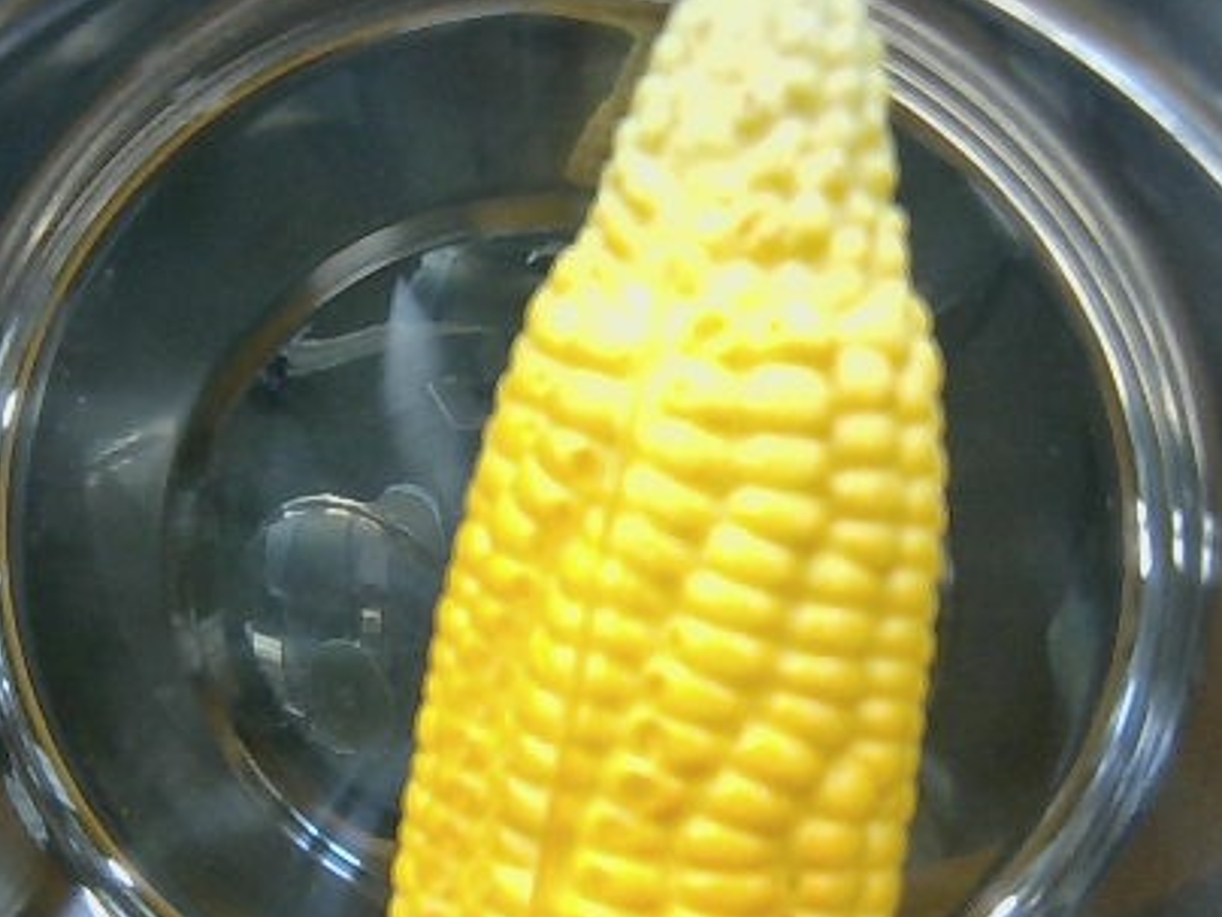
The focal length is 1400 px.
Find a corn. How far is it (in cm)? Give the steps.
Position in the image: (657, 803)
Endpoints: (453, 569), (930, 651)
Span in the image = √((930 - 453)² + (651 - 569)²) = 484 px
True span ≈ 4.0 cm
Depth = focal length × true span / span in the image = 1400 × 4.0 / 484 = 11.6 cm
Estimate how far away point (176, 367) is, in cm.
22.9
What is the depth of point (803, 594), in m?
0.106
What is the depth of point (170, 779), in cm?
25.3
